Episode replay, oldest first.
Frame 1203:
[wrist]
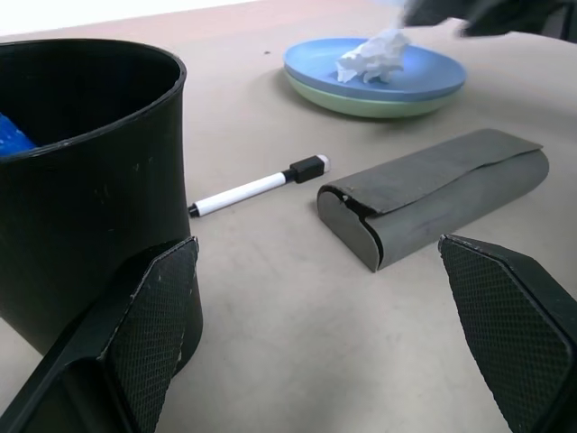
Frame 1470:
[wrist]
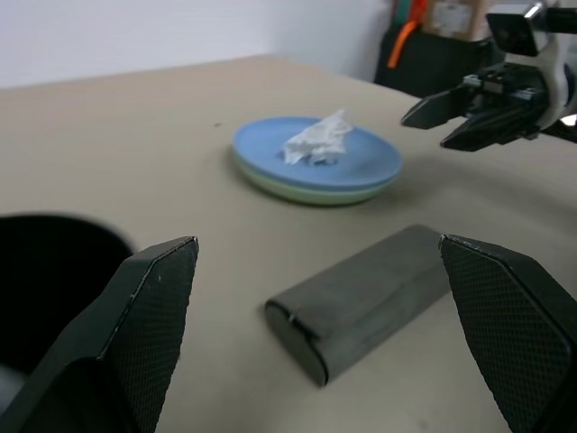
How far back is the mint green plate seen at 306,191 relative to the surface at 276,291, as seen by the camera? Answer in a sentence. It's 3.5 inches deeper.
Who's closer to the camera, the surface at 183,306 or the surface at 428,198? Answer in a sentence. It's the surface at 183,306.
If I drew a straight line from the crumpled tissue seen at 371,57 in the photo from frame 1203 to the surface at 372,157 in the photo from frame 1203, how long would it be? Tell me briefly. Close to 5.0 inches.
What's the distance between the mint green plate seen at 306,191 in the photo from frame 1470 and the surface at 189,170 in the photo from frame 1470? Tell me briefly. Just about 5.1 inches.
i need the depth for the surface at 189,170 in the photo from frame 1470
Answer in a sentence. It's about 14.6 inches away.
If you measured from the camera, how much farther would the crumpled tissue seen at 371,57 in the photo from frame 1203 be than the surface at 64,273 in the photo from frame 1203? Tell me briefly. By about 10.1 inches.
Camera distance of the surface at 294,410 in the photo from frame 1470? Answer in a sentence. The camera is 6.9 inches from the surface at 294,410 in the photo from frame 1470.
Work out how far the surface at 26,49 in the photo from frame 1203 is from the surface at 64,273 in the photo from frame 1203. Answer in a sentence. It comes to 3.2 inches.
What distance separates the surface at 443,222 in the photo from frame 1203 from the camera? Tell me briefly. 7.4 inches or so.
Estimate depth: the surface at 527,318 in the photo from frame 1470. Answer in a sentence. That's 2.6 inches.
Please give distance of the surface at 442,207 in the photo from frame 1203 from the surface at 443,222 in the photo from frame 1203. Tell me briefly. ~0.3 inches
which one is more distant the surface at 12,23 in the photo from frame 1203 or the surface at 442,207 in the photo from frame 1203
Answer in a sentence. The surface at 12,23 in the photo from frame 1203 is farther.
